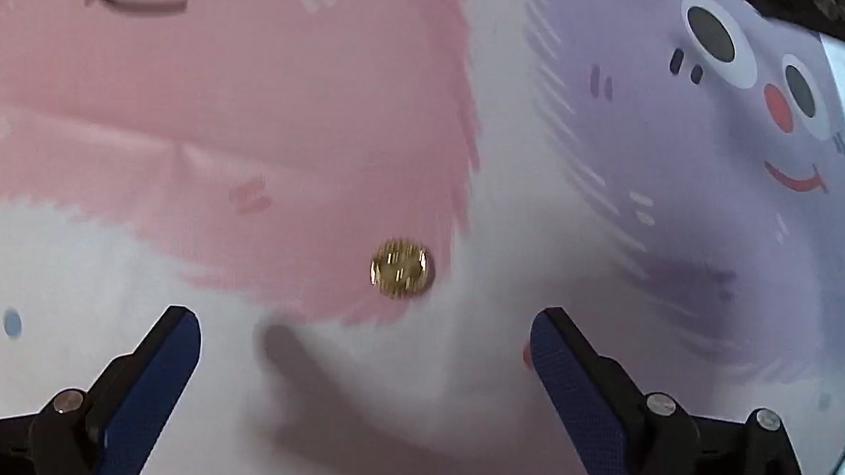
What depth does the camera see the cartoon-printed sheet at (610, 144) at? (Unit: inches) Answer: about 6.2 inches
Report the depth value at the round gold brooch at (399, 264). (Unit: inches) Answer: about 5.7 inches
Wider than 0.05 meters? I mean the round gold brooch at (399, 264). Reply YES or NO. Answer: NO
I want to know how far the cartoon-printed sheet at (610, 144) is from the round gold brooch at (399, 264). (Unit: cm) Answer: about 10.2 centimeters
